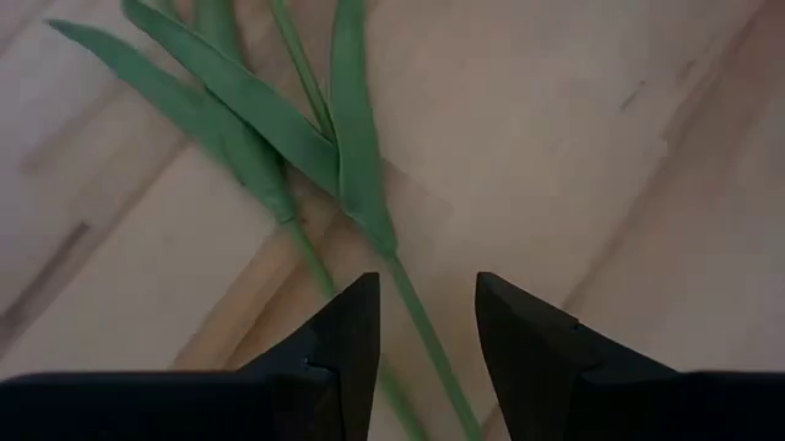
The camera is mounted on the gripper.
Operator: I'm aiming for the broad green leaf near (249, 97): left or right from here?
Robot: Left for the broad green leaf near (249, 97).
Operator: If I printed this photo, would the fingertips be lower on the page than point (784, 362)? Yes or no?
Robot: No.
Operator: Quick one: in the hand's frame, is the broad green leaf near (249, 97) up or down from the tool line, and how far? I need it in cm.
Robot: Move 5.0 centimeters up.
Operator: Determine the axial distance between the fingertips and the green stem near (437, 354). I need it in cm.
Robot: The green stem near (437, 354): 1.3 centimeters.
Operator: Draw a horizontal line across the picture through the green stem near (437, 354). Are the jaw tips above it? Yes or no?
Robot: Yes.
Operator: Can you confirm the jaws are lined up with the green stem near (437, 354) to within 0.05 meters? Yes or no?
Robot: Yes.
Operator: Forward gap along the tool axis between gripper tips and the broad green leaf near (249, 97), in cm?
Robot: About 3.9 centimeters, forward only.
